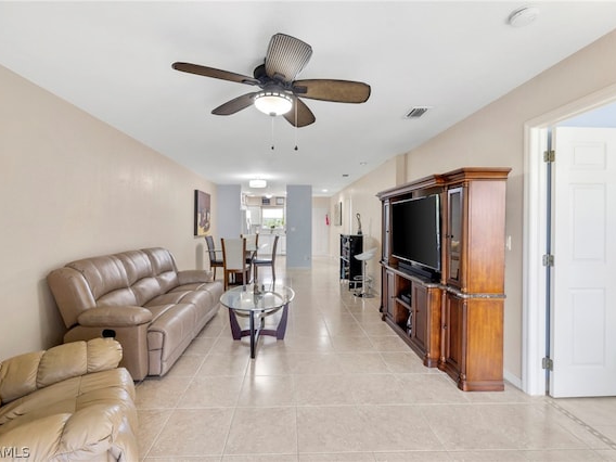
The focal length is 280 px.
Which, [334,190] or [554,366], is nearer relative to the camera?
[554,366]

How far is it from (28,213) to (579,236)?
4.36 metres

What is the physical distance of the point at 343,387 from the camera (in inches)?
94.6

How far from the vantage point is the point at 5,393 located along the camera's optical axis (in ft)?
4.94

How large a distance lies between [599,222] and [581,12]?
1544mm

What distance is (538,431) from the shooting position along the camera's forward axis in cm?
195

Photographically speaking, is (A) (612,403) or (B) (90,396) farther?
(A) (612,403)

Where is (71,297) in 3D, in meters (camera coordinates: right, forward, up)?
(-1.99, 2.27, -0.56)

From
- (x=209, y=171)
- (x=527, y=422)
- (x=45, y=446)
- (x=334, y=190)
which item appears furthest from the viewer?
(x=334, y=190)

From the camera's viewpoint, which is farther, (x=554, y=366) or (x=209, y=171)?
(x=209, y=171)

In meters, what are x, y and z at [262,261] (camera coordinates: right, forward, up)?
(-1.08, 6.56, -0.73)

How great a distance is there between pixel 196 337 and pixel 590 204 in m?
4.03

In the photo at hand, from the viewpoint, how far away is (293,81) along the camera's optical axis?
1.77m

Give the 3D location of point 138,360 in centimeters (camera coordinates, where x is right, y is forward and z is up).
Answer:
(-142, 228, -108)

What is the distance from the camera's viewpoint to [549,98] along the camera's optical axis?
2162mm

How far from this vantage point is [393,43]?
5.84ft

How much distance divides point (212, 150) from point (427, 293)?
3.58m

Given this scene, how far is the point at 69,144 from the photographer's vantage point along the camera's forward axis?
8.44 feet

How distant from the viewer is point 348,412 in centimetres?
208

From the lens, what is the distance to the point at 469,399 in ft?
7.51

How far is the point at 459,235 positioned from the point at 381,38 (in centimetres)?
171

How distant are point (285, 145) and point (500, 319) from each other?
127 inches

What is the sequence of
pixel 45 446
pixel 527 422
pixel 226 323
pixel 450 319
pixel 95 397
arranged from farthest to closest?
pixel 226 323
pixel 450 319
pixel 527 422
pixel 95 397
pixel 45 446
